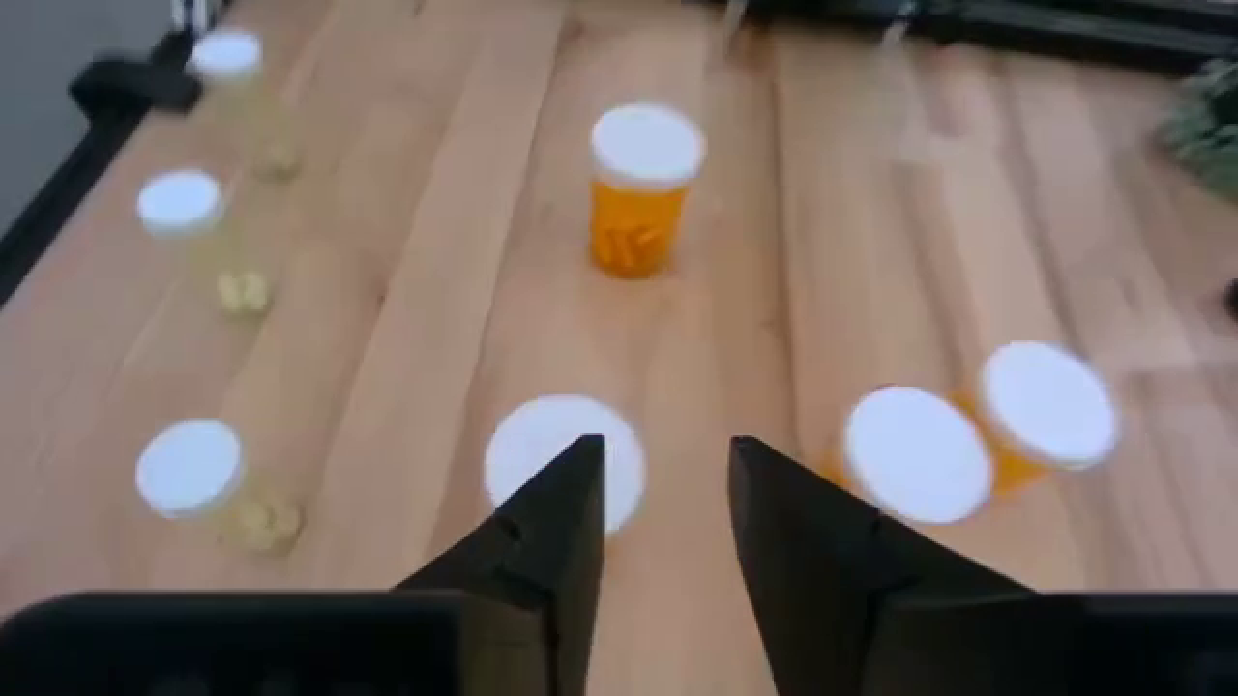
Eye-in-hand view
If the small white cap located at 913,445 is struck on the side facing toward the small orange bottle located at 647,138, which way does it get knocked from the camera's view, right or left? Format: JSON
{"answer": "right"}
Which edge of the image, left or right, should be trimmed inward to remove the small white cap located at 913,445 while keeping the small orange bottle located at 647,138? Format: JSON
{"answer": "right"}
